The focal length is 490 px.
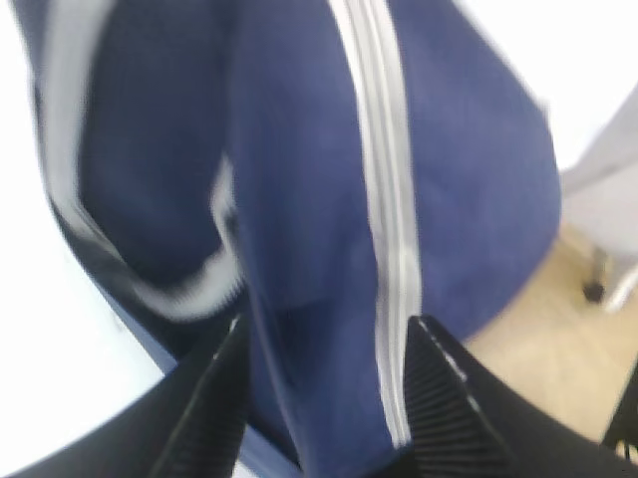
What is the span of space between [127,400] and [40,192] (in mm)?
147

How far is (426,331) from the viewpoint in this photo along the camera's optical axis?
106 mm

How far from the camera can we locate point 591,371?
124.7 cm

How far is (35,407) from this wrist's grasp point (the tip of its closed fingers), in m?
0.252

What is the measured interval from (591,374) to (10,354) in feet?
4.335

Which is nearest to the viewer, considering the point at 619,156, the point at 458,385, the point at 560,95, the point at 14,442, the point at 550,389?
the point at 458,385

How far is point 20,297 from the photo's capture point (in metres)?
0.306

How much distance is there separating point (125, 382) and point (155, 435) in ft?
0.871

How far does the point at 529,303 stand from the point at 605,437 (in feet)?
2.512

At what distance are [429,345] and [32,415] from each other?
0.283m

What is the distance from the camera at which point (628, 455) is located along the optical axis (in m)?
0.501

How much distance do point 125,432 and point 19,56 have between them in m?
0.366

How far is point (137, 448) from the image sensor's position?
66mm

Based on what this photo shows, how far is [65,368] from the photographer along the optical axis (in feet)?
0.987

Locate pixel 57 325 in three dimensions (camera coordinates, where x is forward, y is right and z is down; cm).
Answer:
(30.6, -16.3, 6.3)

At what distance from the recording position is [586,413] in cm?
121.1

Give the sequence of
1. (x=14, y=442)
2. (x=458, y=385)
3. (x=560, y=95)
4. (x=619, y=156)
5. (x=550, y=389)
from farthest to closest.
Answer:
(x=550, y=389) > (x=619, y=156) > (x=560, y=95) > (x=14, y=442) > (x=458, y=385)

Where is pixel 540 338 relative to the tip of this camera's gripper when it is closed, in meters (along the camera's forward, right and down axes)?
(1.114, 0.548, 0.251)

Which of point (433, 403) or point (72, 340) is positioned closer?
point (433, 403)

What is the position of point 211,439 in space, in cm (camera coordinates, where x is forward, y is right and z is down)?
(8.5, -1.9, 3.7)

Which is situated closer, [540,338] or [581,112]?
[581,112]

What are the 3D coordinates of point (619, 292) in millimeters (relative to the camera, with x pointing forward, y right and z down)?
(1241, 751, 172)

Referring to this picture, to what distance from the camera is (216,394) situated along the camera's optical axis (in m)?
0.087

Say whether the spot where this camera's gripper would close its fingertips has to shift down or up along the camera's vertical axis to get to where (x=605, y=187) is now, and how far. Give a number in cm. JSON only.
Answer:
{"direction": "up", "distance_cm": 11.8}

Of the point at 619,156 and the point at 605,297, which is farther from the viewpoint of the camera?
the point at 605,297

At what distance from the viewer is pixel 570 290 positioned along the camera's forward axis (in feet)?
4.255

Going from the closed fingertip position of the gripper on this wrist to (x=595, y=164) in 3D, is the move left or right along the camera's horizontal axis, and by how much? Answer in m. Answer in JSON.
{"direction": "right", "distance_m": 0.606}
